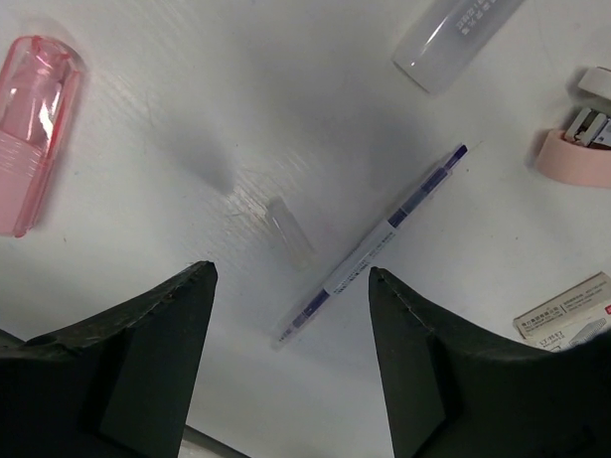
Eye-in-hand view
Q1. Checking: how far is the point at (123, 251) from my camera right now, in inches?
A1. Close to 7.3in.

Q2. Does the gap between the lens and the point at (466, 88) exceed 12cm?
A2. Yes

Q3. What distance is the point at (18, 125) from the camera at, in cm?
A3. Looks like 14.1cm.

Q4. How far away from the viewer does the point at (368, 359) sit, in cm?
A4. Maybe 23.9cm.

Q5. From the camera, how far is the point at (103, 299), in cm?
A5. Around 20.1cm.

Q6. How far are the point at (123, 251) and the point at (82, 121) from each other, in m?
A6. Approximately 0.063m.

